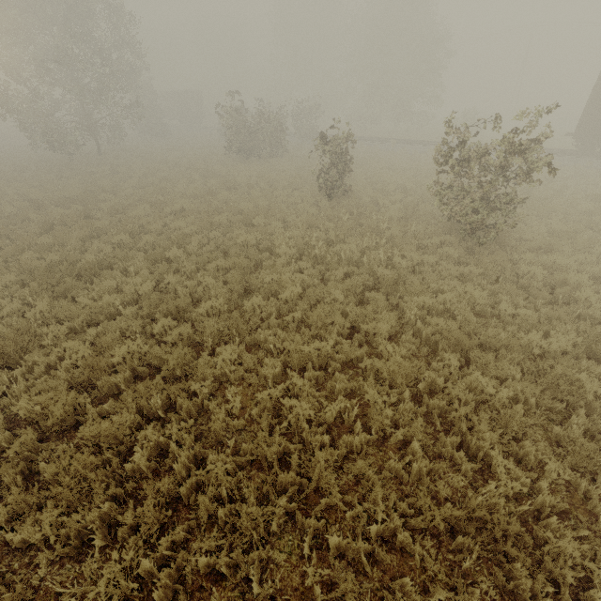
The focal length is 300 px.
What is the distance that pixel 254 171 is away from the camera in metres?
20.4

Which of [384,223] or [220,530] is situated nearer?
[220,530]

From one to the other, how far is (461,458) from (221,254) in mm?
8559

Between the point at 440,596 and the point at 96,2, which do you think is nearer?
the point at 440,596

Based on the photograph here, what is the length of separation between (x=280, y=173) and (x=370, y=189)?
23.1ft

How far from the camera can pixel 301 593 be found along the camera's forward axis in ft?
11.0

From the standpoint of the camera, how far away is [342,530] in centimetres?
383

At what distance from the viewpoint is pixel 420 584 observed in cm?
338

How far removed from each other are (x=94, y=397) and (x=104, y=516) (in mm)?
2416

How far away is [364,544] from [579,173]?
23.4m

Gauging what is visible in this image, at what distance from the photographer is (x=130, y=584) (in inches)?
135

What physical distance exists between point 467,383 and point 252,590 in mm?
4317

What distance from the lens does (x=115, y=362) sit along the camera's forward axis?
18.7 feet

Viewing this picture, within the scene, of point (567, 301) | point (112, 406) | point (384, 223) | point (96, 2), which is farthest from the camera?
point (96, 2)

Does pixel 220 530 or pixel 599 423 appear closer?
pixel 220 530

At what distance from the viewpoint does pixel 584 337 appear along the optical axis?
20.1ft

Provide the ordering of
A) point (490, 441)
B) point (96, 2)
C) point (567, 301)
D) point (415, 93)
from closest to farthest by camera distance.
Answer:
point (490, 441) < point (567, 301) < point (96, 2) < point (415, 93)

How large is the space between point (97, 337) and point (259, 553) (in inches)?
206

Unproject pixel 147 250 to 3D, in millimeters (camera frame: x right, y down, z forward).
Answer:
(-5439, -1791, 10711)

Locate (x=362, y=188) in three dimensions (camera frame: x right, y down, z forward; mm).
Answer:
(3208, -5852, 15672)

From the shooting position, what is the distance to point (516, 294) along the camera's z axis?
771cm
